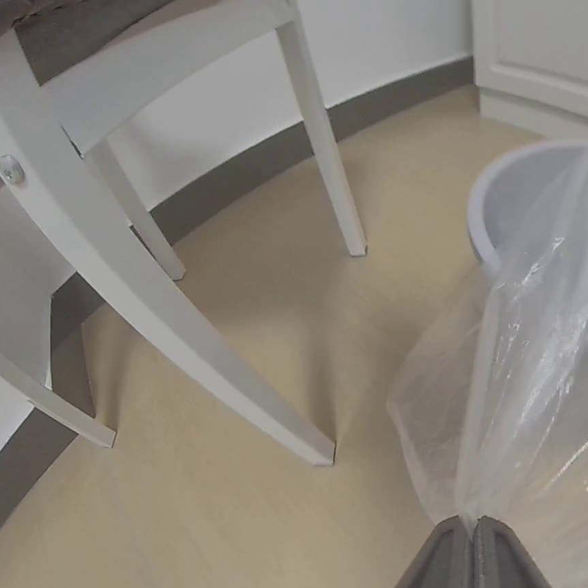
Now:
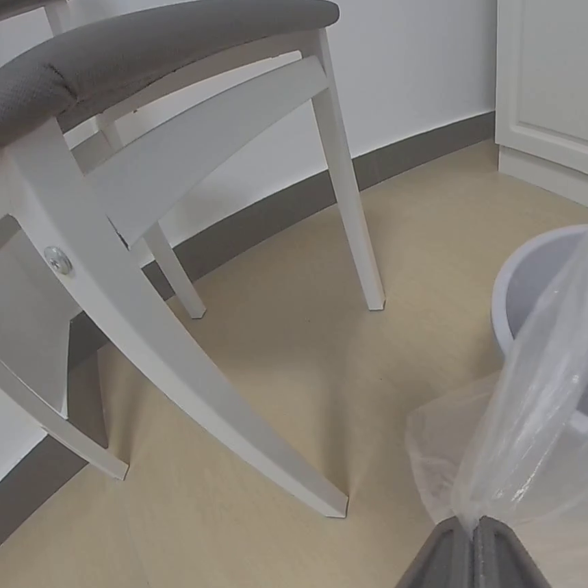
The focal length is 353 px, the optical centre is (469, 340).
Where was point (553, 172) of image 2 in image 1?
[536, 112]
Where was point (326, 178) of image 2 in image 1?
[301, 128]
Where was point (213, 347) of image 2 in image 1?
[194, 306]
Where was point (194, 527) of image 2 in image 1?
[182, 487]
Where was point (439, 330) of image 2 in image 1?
[422, 271]
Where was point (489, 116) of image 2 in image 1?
[467, 60]
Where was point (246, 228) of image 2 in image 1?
[222, 187]
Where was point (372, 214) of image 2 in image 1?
[350, 162]
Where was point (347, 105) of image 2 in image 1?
[319, 54]
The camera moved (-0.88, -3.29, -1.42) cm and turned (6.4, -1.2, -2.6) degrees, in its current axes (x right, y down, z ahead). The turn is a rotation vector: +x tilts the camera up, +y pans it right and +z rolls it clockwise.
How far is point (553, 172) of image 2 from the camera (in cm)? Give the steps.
Match in image 1: (536, 112)
Lens distortion: too large to triangulate
Depth by eye: about 80.9 cm
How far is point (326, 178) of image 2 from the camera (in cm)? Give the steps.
Match in image 1: (301, 128)
Lens distortion: too large to triangulate
Depth by eye: about 78.2 cm
